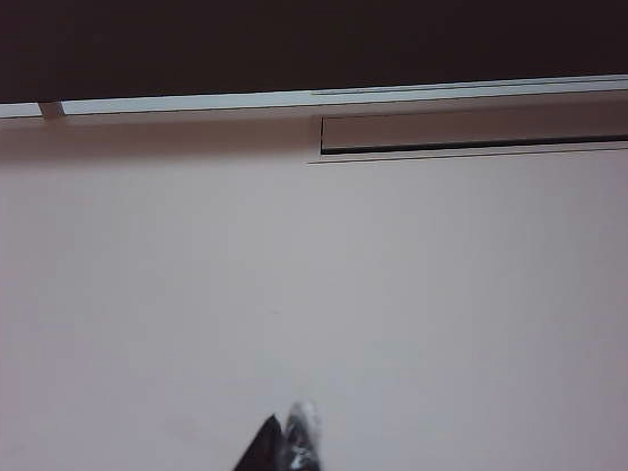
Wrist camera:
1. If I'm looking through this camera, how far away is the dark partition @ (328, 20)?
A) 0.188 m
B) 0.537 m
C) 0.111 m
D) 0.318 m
B
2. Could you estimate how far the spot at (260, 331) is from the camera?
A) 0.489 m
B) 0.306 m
B
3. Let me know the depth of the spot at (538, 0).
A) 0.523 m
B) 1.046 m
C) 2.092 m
A
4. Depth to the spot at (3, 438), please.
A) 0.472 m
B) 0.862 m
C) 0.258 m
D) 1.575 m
C
